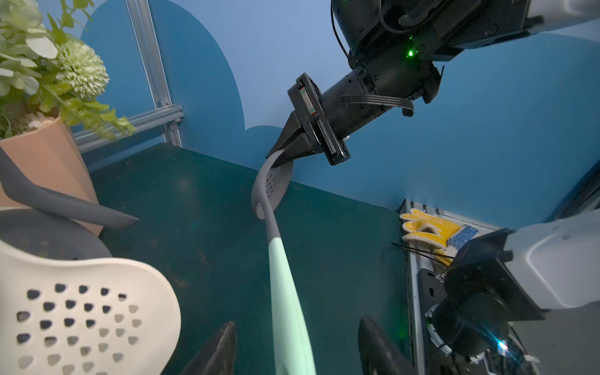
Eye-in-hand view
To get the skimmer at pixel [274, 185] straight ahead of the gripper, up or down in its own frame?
down

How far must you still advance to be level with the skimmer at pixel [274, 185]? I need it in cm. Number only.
20.4

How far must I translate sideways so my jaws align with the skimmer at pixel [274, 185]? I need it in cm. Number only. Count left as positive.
3.0

